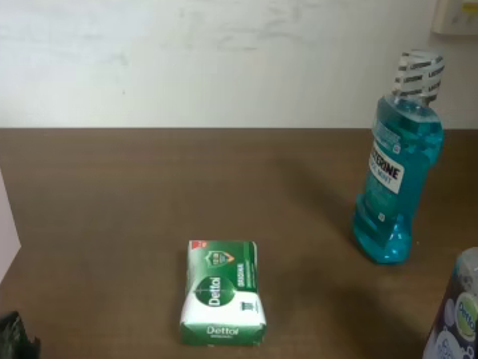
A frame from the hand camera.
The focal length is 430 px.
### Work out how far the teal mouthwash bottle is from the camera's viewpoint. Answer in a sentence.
Seen from the camera, the teal mouthwash bottle lies at a depth of 32.8 cm.

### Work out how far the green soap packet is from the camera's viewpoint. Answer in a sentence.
Seen from the camera, the green soap packet lies at a depth of 28.9 cm.

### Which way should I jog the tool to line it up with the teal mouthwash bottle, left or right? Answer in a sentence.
Relative to my fingers, the teal mouthwash bottle is on my right.

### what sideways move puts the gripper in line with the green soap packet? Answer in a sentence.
For the fingers to line up with the green soap packet, the hand should shift 1.0 cm left.

